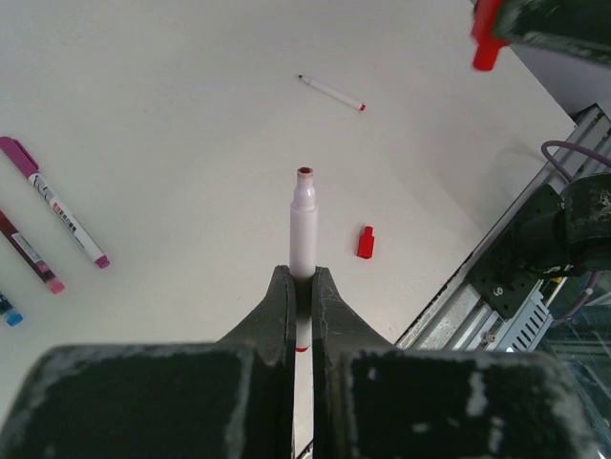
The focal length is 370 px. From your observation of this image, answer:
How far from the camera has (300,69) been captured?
0.438 metres

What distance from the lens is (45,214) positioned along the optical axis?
1.038ft

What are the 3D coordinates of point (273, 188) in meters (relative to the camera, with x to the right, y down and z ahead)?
(-0.036, -0.043, 0.388)

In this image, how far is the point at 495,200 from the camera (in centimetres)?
47.7

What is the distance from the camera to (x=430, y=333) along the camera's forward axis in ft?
1.309

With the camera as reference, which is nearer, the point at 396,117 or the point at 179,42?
the point at 179,42

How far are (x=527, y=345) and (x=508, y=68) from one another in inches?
15.76

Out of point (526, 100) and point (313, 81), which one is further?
point (526, 100)

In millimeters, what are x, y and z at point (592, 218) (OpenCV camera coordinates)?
(270, -11, 349)

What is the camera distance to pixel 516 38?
0.443 ft

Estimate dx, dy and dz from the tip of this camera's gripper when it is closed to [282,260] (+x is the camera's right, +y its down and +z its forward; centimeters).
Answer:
(-2.4, 1.2, 22.2)

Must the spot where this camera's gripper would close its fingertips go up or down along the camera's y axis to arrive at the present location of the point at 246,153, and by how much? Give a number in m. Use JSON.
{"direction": "up", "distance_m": 0.099}

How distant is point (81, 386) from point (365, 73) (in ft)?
1.615

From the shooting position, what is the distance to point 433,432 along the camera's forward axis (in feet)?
0.099

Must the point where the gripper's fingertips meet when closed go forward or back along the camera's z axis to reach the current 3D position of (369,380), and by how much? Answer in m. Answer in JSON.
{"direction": "back", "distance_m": 0.117}

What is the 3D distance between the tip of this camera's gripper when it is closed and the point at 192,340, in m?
0.219

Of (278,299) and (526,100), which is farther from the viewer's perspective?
(526,100)

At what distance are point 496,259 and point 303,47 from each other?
0.345 meters

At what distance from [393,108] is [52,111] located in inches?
14.54

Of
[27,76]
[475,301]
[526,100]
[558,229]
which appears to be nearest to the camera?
[27,76]

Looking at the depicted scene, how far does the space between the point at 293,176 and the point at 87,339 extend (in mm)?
242

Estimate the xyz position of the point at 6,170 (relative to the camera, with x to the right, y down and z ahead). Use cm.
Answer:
(-26.0, -5.1, 31.6)

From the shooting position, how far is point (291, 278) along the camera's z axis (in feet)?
0.416

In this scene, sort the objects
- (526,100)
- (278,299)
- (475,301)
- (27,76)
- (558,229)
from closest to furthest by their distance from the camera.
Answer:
(278,299), (27,76), (558,229), (475,301), (526,100)

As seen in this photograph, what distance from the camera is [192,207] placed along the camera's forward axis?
1.173ft

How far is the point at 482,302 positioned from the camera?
0.432 m

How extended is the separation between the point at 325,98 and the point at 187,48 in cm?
16.1
